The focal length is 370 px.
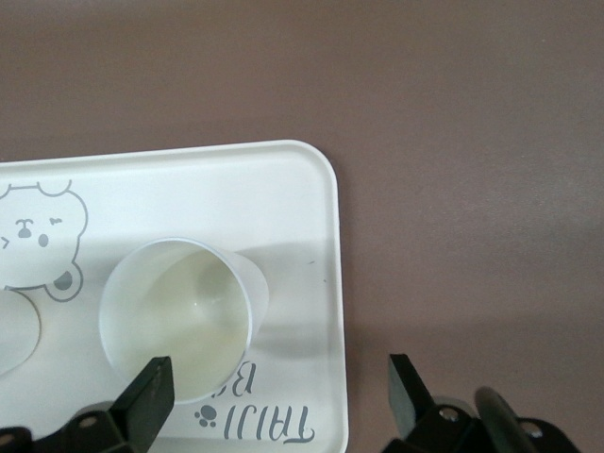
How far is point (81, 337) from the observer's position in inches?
10.46

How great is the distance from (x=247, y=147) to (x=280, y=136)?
0.026 meters

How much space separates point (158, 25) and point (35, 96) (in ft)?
0.366

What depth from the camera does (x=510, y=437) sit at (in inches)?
3.67

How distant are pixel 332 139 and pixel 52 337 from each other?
0.825ft

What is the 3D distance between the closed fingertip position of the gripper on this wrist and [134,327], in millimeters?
83

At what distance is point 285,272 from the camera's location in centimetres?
24.7

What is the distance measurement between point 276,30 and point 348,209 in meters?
0.138

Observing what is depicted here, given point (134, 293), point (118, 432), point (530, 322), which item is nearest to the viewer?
point (118, 432)

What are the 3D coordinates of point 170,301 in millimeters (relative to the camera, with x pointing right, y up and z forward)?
(-84, -46, 228)

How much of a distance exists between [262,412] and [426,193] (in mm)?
183

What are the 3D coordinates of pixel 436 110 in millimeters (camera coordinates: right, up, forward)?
(88, 78, 242)

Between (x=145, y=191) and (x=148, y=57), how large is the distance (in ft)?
0.332

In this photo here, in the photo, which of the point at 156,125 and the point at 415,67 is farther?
the point at 156,125

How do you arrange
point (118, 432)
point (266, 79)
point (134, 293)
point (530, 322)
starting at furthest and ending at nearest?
point (266, 79), point (530, 322), point (134, 293), point (118, 432)

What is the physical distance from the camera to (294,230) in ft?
0.808

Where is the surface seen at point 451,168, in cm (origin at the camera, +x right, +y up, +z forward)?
(9.7, 3.9, 24.0)

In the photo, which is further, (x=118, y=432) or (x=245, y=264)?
(x=245, y=264)

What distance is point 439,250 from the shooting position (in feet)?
0.782

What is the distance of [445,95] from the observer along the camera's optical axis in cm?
24.2

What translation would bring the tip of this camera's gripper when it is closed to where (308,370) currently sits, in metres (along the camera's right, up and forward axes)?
(0.013, -0.035, 0.078)

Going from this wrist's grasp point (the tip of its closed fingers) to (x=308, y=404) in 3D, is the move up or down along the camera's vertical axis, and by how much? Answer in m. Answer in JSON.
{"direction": "down", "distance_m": 0.057}

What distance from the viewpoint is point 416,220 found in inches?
9.49

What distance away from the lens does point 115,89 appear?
0.894 ft

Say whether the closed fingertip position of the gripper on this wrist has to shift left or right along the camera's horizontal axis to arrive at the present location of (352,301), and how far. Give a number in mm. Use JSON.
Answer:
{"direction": "right", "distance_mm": 43}

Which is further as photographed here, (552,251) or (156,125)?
(156,125)

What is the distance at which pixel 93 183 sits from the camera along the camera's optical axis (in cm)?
26.9
